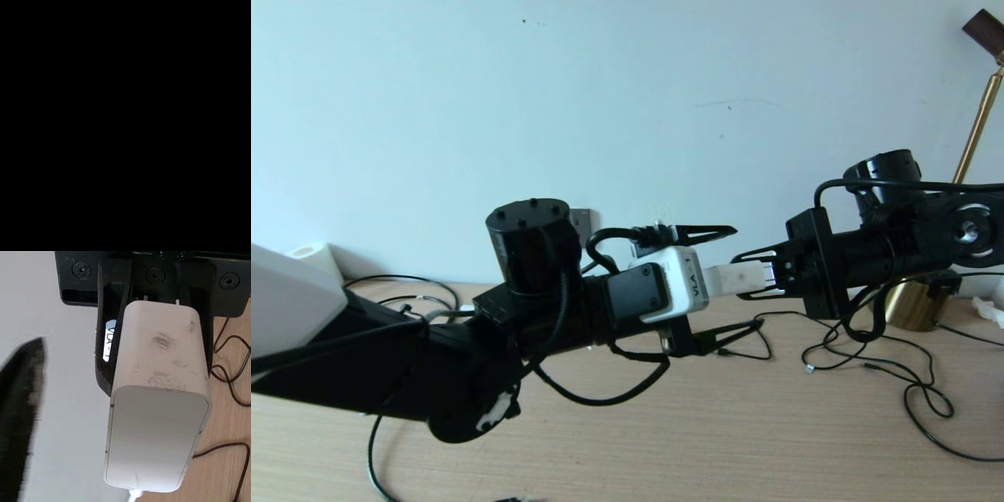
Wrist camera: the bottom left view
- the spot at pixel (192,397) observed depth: 10 centimetres.
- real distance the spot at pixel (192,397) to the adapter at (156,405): 1 centimetre.
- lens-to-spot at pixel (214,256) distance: 17 centimetres.
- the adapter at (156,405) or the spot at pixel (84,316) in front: The adapter at (156,405).
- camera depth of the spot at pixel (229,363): 55 centimetres.
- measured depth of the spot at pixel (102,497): 50 centimetres.
